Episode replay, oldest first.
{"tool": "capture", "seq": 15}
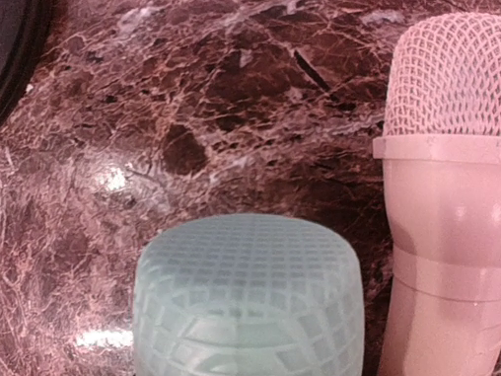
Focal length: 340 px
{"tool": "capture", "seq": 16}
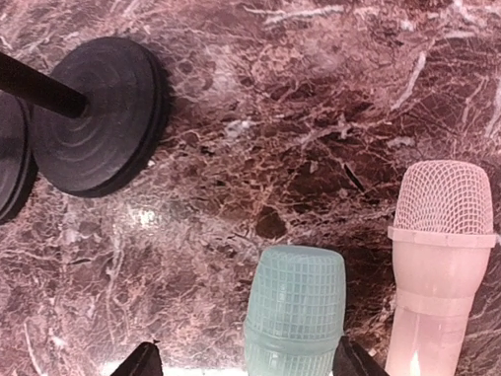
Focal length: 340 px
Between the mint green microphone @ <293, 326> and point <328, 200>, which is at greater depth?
Probably point <328, 200>.
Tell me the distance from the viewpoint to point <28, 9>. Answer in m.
I'd estimate 0.247 m.
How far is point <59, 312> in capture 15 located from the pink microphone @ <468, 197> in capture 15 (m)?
Roughly 0.147 m.
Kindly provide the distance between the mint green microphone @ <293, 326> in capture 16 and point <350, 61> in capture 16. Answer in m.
~0.139 m
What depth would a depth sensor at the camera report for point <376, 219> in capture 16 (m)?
Point <376, 219> in capture 16 sits about 0.162 m away.
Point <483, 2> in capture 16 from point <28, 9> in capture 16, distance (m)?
It's about 0.379 m.
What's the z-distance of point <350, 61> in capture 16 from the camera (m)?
Roughly 0.173 m from the viewpoint.
